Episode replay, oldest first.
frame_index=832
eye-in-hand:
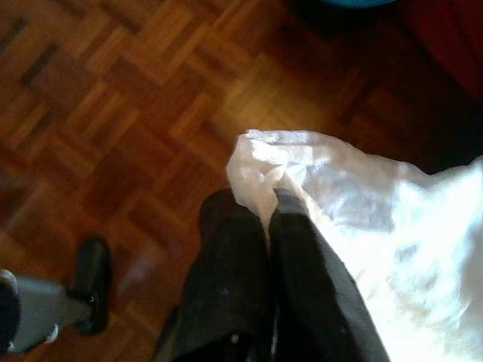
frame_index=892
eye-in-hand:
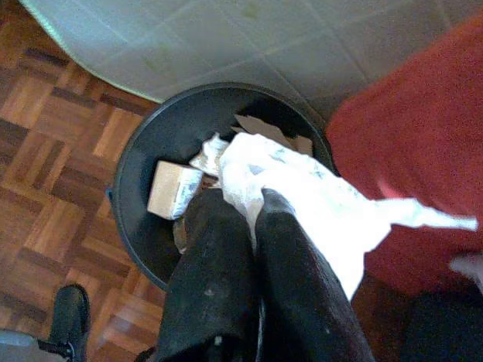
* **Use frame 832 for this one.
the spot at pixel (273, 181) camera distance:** 8.6 centimetres.
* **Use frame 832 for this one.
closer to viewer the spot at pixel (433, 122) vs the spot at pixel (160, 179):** The spot at pixel (160, 179).
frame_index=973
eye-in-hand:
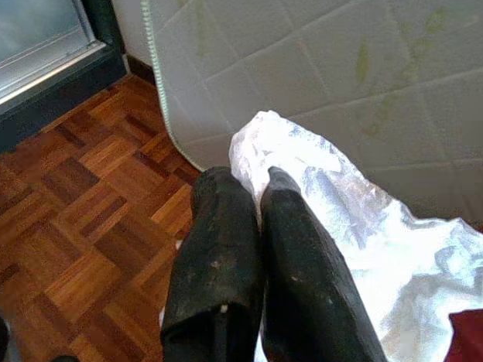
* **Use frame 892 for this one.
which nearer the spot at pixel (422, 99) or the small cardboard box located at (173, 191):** The spot at pixel (422, 99).
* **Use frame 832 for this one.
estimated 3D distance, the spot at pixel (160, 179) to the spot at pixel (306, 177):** 62.0 centimetres.
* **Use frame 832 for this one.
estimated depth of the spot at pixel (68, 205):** 68.1 centimetres.
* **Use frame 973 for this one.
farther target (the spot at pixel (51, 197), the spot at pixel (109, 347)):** The spot at pixel (51, 197).
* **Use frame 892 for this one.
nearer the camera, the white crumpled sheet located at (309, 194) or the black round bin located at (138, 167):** The white crumpled sheet.
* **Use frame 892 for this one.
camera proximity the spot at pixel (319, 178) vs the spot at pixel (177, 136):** The spot at pixel (319, 178).
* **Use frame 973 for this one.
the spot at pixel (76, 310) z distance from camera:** 60.0 centimetres.
